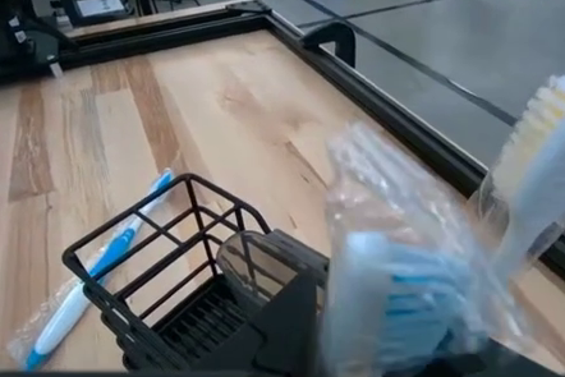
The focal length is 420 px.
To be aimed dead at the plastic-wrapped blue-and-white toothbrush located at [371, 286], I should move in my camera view up.
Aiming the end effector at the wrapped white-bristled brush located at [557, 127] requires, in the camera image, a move up.
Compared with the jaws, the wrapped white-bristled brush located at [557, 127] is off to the right.
